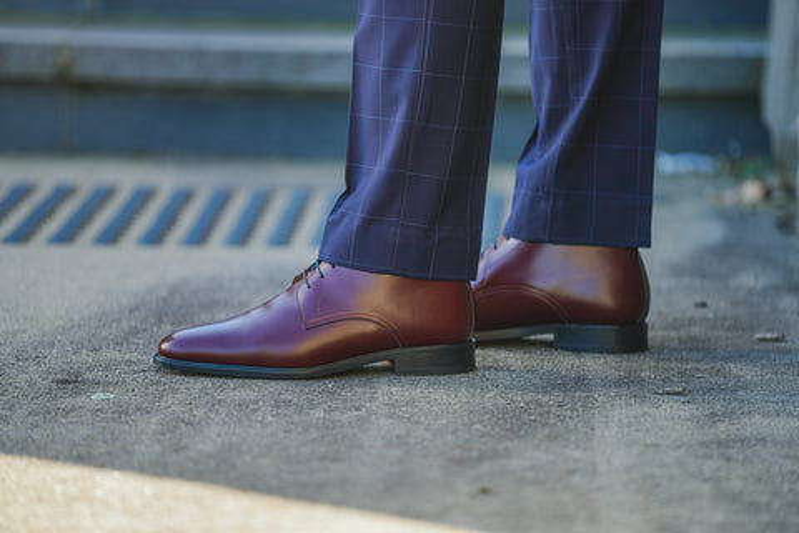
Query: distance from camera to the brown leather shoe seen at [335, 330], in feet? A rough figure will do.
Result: 5
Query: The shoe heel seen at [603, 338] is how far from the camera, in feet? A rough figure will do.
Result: 5
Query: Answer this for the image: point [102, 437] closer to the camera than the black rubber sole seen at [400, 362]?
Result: Yes.
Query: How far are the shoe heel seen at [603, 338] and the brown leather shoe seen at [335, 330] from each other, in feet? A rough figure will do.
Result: 1
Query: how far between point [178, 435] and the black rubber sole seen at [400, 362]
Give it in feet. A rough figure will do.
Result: 1
